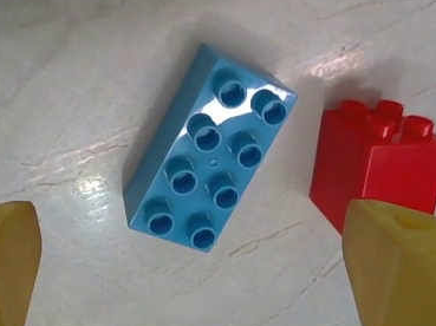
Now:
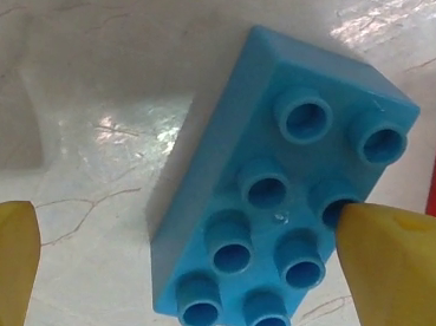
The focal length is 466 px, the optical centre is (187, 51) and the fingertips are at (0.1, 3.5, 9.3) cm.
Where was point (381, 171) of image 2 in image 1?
[276, 131]
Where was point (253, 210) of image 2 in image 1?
[198, 153]
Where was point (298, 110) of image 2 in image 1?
[228, 88]
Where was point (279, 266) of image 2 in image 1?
[212, 192]
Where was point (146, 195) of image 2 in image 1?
[129, 149]
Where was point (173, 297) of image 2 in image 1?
[142, 216]
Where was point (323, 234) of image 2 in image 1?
[241, 171]
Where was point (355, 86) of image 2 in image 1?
[260, 76]
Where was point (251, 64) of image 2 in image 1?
[202, 61]
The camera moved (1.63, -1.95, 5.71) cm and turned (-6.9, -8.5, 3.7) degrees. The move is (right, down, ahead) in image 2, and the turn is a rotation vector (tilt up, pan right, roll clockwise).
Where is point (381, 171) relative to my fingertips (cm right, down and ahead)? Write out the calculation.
In image 1: (276, 131)
Lens distortion: small
With the camera's turn undone = (276, 131) rotated by (6.9, 8.5, -3.7) degrees = (352, 68)
Disparity in y = 68 − 171 = -103 px
Pixels from centre = 68 − 51 = 17 px
Depth = (focal length × move down − pixels from centre × move ahead) / disparity = (466 × (-1.95) − 17 × 5.71) / (-103) = (-908.7 − 97.07) / (-103) = -1005.77 / (-103) = 9.8 cm
Right of the camera = (x − centre x) × depth / focal length = (381 − 187) × 9.8 / 466 = 4.1 cm
Down from the camera = (y − centre y) × depth / focal length = (171 − 51) × 9.8 / 466 = 2.5 cm
Offset = (right, down, depth) − fingertips = (4.1, 2.5, 9.8) − (0.1, 3.5, 9.3) = (4.0, -1.0, 0.5) cm
Is that point where the fingertips would close? maybe
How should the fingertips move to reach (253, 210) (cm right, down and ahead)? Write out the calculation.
In image 1: (198, 153)
Lens distortion: small
With the camera's turn undone = (198, 153) rotated by (6.9, 8.5, -3.7) degrees = (272, 93)
Disparity in y = 93 − 210 = -117 px
Pixels from centre = 93 − 51 = 42 px
Depth = (focal length × move down − pixels from centre × move ahead) / disparity = (466 × (-1.95) − 42 × 5.71) / (-117) = (-908.7 − 239.82) / (-117) = -1148.52 / (-117) = 9.8 cm
Right of the camera = (x − centre x) × depth / focal length = (253 − 187) × 9.8 / 466 = 1.4 cm
Down from the camera = (y − centre y) × depth / focal length = (210 − 51) × 9.8 / 466 = 3.3 cm
Offset = (right, down, depth) − fingertips = (1.4, 3.3, 9.8) − (0.1, 3.5, 9.3) = (1.3, -0.2, 0.5) cm
Is that point where the fingertips would close? maybe
